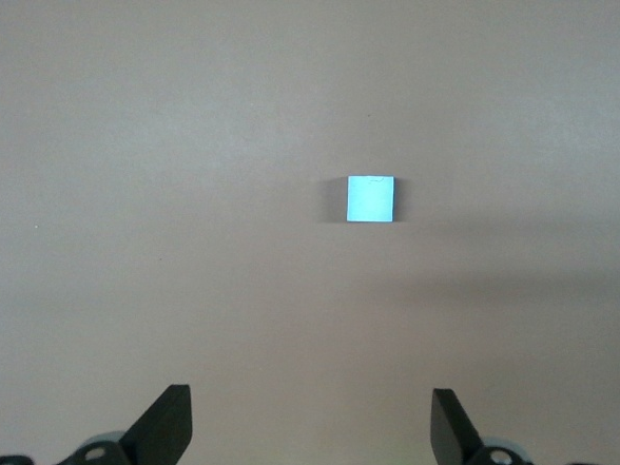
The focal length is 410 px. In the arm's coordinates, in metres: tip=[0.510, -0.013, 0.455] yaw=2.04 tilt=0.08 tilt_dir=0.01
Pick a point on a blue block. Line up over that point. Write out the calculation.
Blue block: at (370, 192)
Spot straight below the gripper: (342, 249)
Error right in the image: about 0.041 m
Error up in the image: about 0.083 m
Image right, in the arm's axes = (cos(yaw), sin(yaw)) = (cos(2.04), sin(2.04)) = (-0.452, 0.892)
Image up, in the arm's axes = (-sin(yaw), cos(yaw)) = (-0.892, -0.452)
Move = error right * image right + error up * image up = 0.041 * (-0.452, 0.892) + 0.083 * (-0.892, -0.452) = (-0.093, -0.001) m
Goal = tip + move = (0.510, -0.013) + (-0.093, -0.001) = (0.417, -0.014) m
Distance to move = sqrt((-0.093)^2 + (-0.001)^2) = 0.093 m
Lined up to begin with (within 0.02 m)? 0.093 >= 0.02, so no
